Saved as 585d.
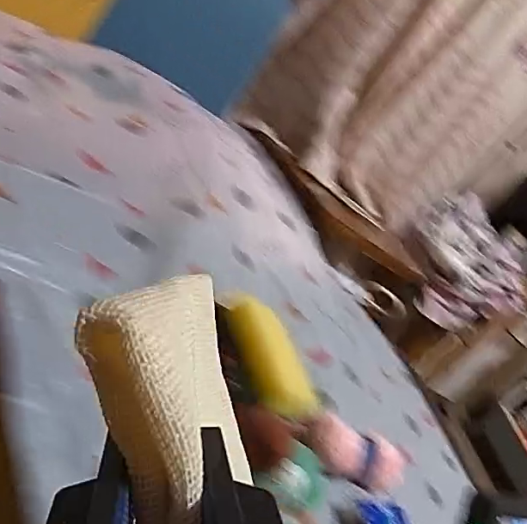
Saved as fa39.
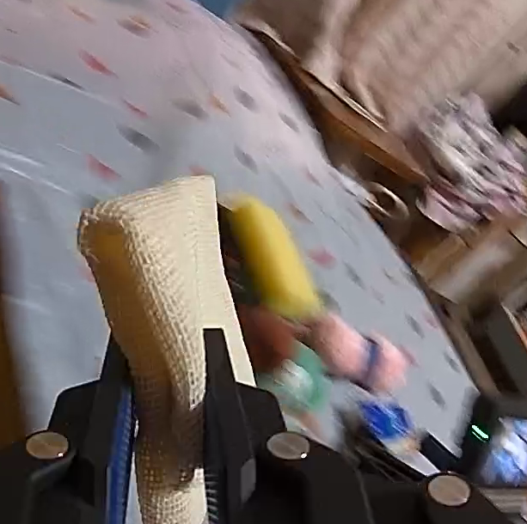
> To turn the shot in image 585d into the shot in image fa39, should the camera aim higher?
No.
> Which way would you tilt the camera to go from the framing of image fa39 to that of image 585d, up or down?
Up.
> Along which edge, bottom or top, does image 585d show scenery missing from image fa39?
Top.
